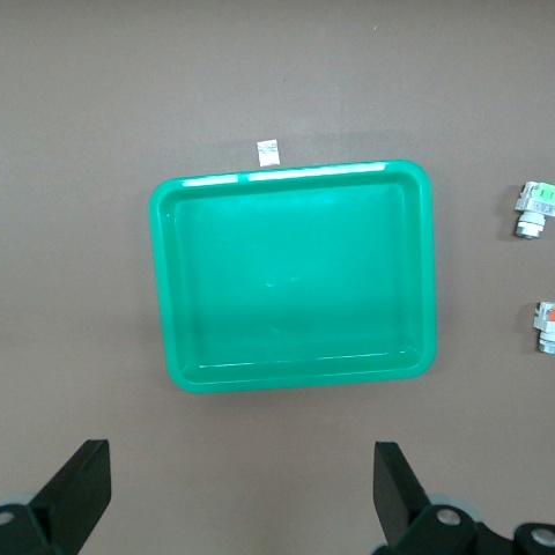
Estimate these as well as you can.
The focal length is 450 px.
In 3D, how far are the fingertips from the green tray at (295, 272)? 40.7cm
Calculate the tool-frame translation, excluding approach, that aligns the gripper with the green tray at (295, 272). right by 3.9cm; up by 4.0cm
